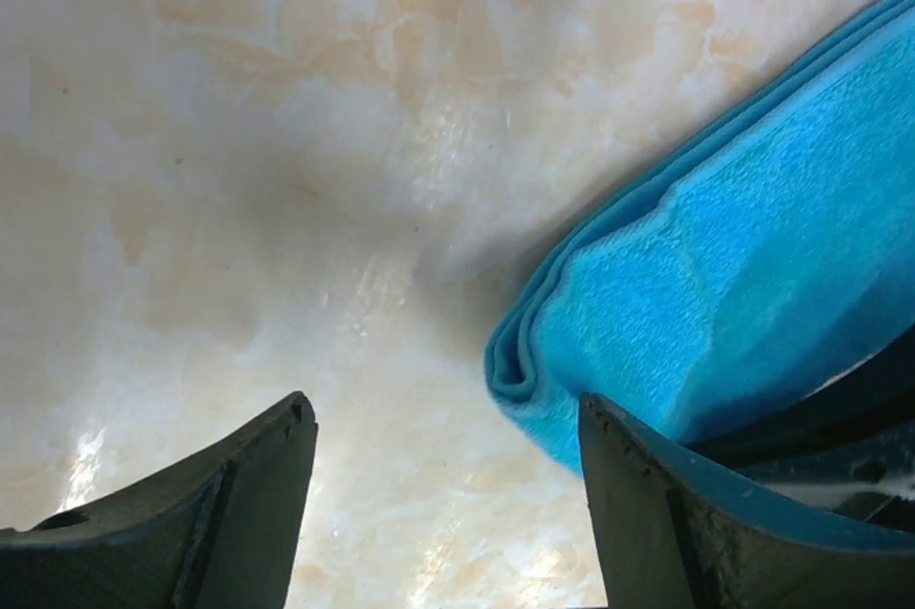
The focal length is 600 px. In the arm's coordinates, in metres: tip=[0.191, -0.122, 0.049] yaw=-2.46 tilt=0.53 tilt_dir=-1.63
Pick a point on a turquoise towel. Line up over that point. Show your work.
Turquoise towel: pixel (828, 214)
Where the gripper would land: (394, 333)
Gap right in the picture ≈ 0.154 m
Gap up in the picture ≈ 0.027 m
Picture right, in the arm's axes = (cos(yaw), sin(yaw)) = (cos(-2.46), sin(-2.46)) = (-0.777, -0.630)
Picture up, in the arm's axes = (-sin(yaw), cos(yaw)) = (0.630, -0.777)
Move = gap right · picture right + gap up · picture up = 0.154 · (-0.777, -0.630) + 0.027 · (0.630, -0.777) = (-0.103, -0.118) m
Goal = tip + move = (0.191, -0.122) + (-0.103, -0.118) = (0.088, -0.240) m
Length of the move = √((-0.103)² + (-0.118)²) = 0.157 m
Lined up before moving (within 0.02 m)? 0.157 ≥ 0.02, so no
